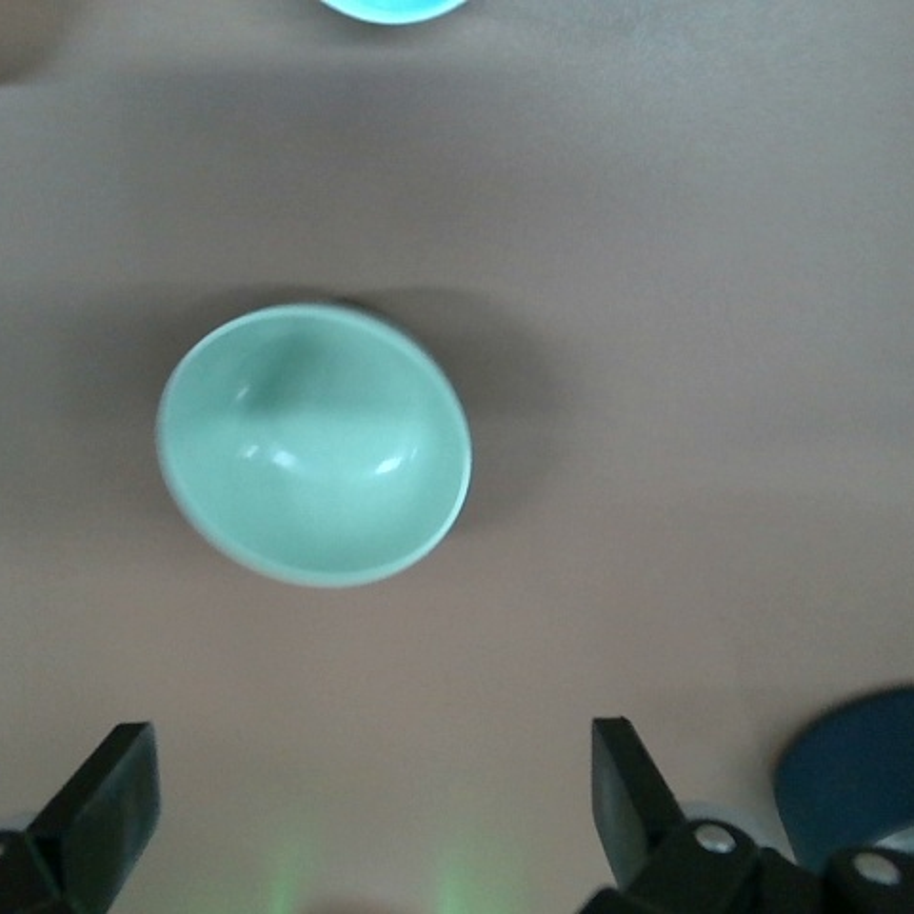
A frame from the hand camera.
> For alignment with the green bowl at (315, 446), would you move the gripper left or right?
Left.
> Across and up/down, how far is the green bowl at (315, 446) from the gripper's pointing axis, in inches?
1.6 in to the left; 1.7 in up.
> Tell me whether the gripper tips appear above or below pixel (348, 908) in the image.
Above.
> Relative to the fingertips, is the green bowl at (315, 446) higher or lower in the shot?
Higher.
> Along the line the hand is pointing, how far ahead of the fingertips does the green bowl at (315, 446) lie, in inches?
8.1 in.
